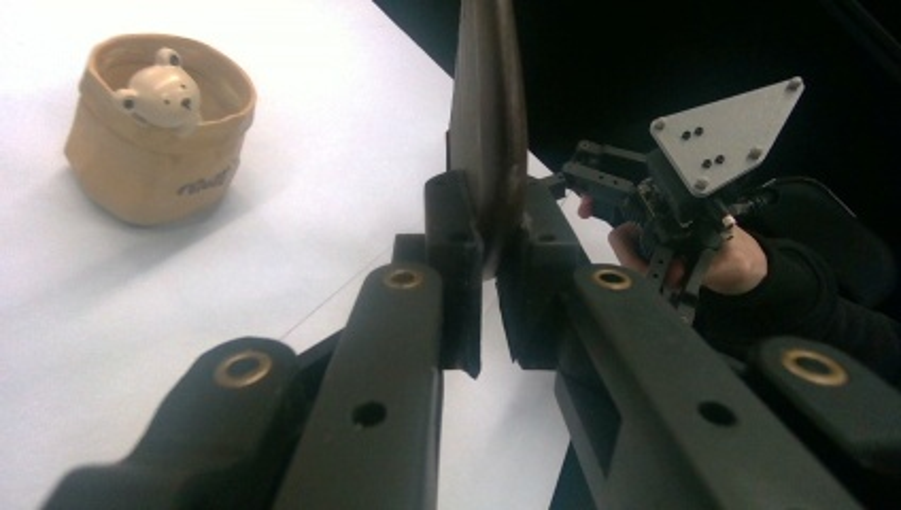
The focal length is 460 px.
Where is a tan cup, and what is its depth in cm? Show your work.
Location: (154, 173)
Edge pixels: (136, 223), (182, 38)
Span in pixels = √((182 - 136)² + (223 - 38)²) = 191 px
Actual span ≈ 10.6 cm
Depth = focal length × actual span / span in pixels = 460 × 10.6 / 191 = 25.5 cm
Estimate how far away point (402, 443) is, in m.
0.05
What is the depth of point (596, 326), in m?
0.07
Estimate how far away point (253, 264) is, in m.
0.29
